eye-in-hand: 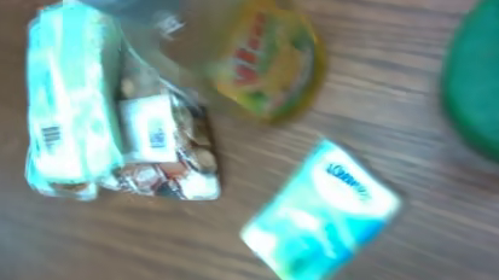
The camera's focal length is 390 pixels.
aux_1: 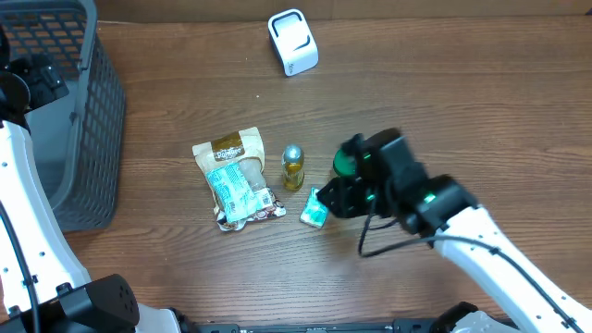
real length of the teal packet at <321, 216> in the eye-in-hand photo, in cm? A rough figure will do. 7cm.
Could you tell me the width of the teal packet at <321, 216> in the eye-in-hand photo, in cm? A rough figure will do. Approximately 5cm.
